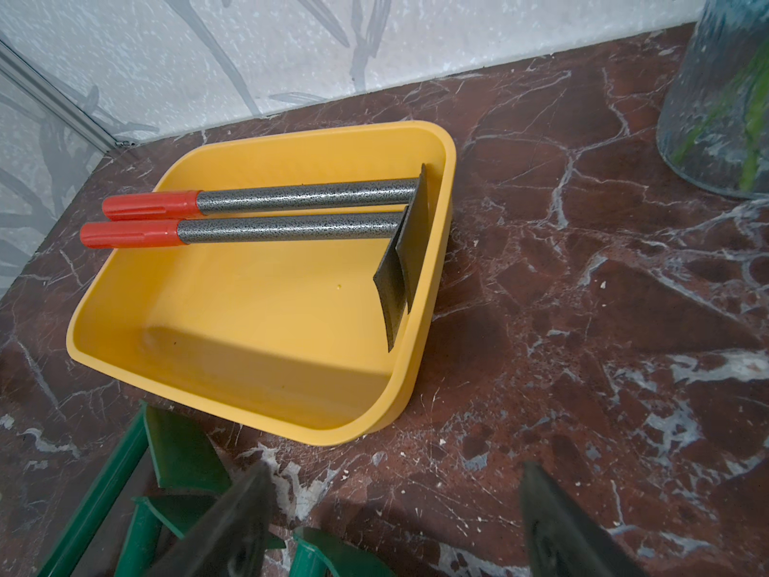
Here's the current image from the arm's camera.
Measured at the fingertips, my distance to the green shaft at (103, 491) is 33.0 centimeters.
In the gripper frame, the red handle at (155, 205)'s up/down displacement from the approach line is 1.3 centimeters up.
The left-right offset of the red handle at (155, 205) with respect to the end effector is 24.5 centimeters to the left.
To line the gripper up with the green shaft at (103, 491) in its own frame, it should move 25.1 centimeters to the left and 18.1 centimeters down.
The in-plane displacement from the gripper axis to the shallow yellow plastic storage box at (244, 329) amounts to 15.4 centimeters to the left and 9.4 centimeters down.
